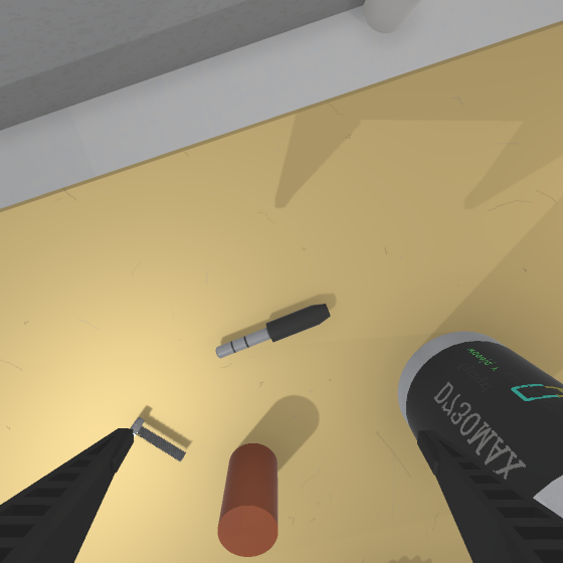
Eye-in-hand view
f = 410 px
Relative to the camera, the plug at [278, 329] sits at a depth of 208 mm.
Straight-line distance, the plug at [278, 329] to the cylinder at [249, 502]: 81 mm.
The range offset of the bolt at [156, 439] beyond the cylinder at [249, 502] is 35 mm.
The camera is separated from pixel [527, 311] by 219 mm.
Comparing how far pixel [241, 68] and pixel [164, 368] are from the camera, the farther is pixel [241, 68].
